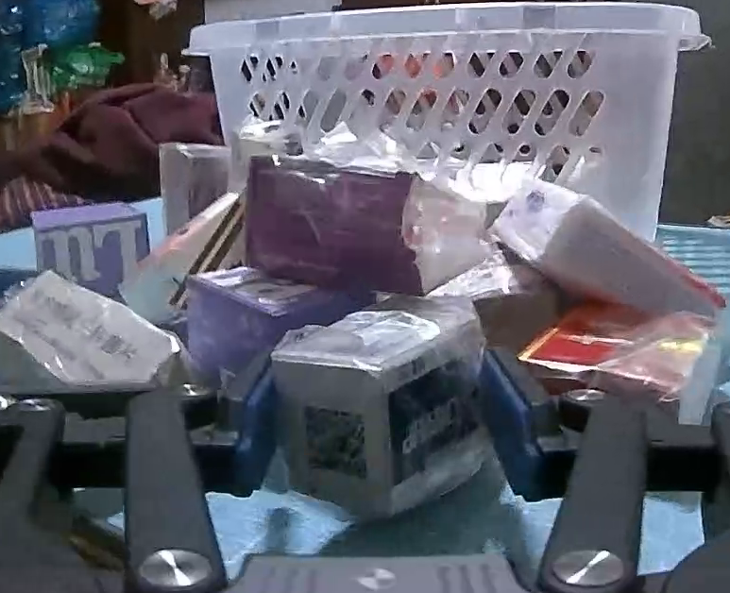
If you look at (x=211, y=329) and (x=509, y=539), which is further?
(x=211, y=329)

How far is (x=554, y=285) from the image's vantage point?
0.20 meters

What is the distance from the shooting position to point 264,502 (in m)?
0.16

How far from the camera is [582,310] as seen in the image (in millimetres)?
205

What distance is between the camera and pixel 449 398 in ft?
0.42

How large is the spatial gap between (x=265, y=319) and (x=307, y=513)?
47 millimetres

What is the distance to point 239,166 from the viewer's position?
0.34 metres

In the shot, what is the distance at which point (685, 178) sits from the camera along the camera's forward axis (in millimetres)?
2509

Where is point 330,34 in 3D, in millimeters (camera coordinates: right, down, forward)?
(-18, -129, 331)

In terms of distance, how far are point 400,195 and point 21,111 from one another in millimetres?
3425

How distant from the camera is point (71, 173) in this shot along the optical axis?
3.750ft

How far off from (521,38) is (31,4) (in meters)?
3.43

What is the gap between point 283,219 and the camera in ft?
0.62

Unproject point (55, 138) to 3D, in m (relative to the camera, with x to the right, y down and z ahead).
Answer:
(-0.609, -0.292, 1.260)

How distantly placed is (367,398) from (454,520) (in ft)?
0.16

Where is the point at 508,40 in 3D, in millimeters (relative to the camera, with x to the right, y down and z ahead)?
(65, -115, 299)

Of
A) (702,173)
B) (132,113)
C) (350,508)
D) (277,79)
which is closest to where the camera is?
(350,508)

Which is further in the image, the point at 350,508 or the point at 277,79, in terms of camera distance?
the point at 277,79

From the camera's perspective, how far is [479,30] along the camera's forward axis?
0.991ft

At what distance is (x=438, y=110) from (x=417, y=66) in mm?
24

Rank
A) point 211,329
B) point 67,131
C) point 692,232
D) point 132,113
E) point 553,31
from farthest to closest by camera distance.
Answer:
point 67,131 > point 132,113 > point 692,232 > point 553,31 > point 211,329

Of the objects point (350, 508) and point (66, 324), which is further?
point (66, 324)

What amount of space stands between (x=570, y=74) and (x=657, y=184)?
0.239ft
